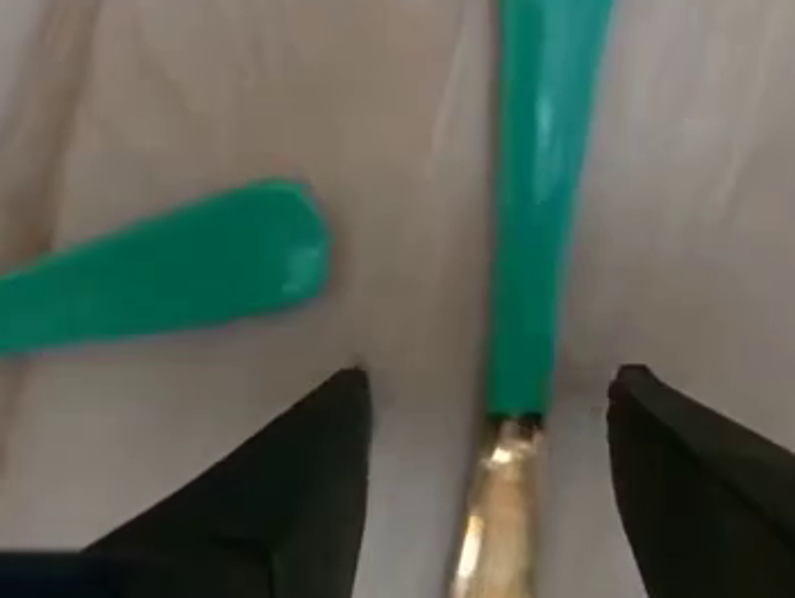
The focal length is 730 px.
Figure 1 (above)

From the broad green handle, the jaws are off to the right as seen in the photo.
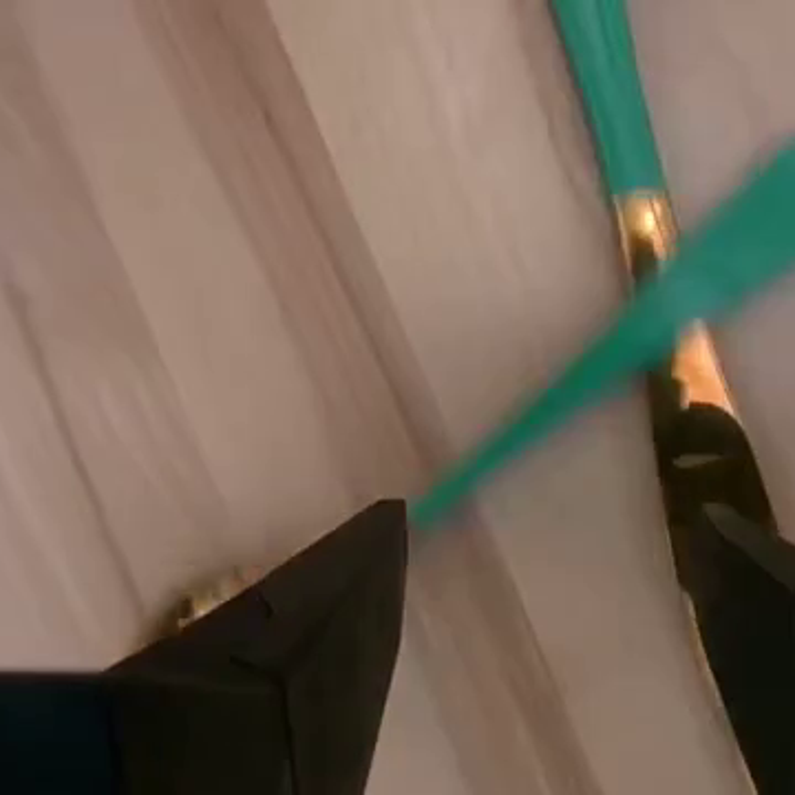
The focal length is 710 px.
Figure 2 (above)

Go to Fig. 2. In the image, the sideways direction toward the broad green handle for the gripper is right.
